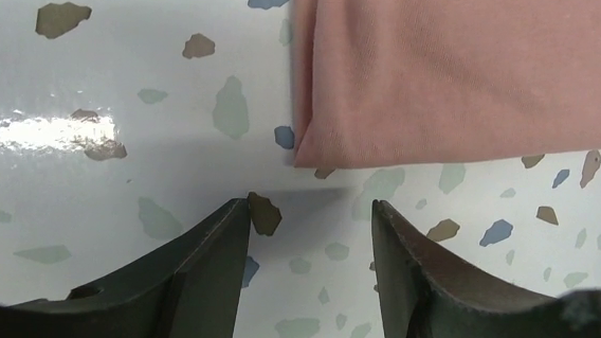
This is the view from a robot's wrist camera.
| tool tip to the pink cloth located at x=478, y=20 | 97 millimeters |
